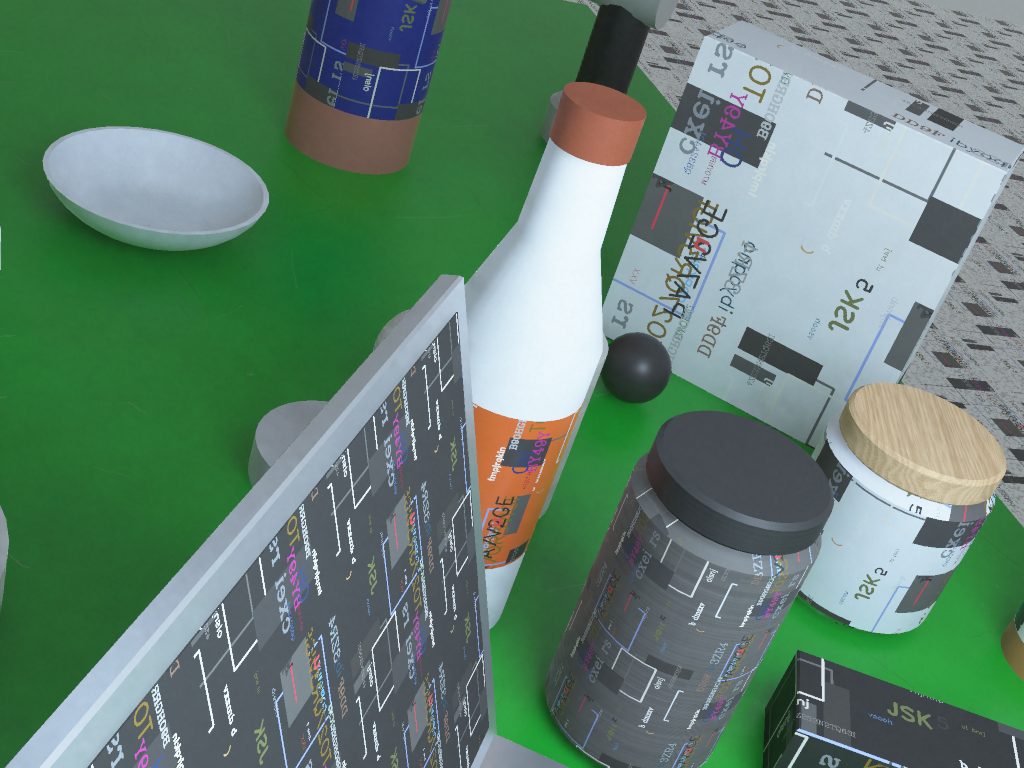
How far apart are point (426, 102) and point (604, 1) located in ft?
0.52

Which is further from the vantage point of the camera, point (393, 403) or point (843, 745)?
point (843, 745)

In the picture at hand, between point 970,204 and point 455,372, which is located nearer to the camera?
point 455,372

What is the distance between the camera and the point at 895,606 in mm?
630

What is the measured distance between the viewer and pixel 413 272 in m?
0.81

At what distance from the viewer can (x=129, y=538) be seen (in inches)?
21.93

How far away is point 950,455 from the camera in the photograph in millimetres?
611

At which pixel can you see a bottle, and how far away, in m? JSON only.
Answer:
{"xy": [543, 321], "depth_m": 0.484}

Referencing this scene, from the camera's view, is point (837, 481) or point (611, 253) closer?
point (837, 481)

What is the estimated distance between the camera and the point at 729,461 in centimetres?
48.2

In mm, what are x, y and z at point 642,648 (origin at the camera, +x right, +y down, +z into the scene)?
(47, 96, 490)

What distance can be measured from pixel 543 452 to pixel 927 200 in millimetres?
293

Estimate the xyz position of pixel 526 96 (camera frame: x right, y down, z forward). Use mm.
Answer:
(12, -237, 1111)

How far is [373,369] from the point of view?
14.55 inches

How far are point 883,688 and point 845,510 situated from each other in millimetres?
91

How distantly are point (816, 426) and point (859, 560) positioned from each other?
0.16m

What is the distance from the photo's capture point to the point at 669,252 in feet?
2.53

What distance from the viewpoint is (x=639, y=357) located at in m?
0.73

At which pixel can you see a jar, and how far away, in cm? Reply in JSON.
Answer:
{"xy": [898, 505], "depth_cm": 60.2}
